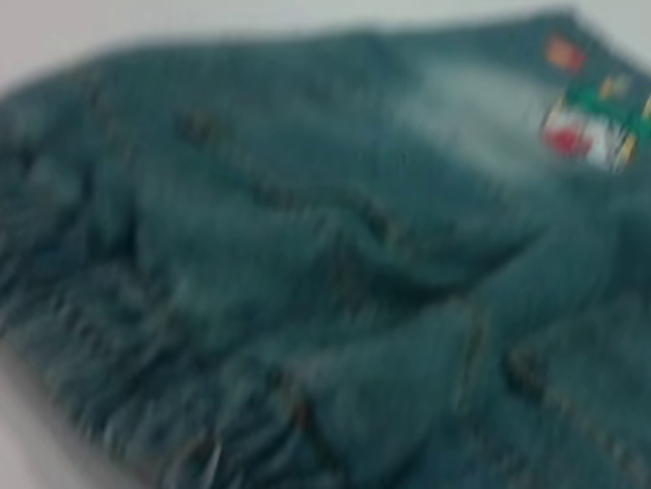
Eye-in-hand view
(1) I'm trying to tell which is farther from the camera, the surface at (213, 10) or the surface at (556, 273). Use a full sentence.
Solution: Ranking the surface at (213, 10) and the surface at (556, 273) by depth, the farther comes out as the surface at (213, 10).
(2) camera to the surface at (414, 143) distance pls
Give it in m. Use a full sentence.
Solution: In camera coordinates, the surface at (414, 143) has a depth of 0.455 meters.
(3) Work out how far the surface at (421, 455) is from the camera's viewpoint. Give it in m. Use a full sentence.
Solution: As far as I can tell, the surface at (421, 455) is 0.294 meters from the camera.
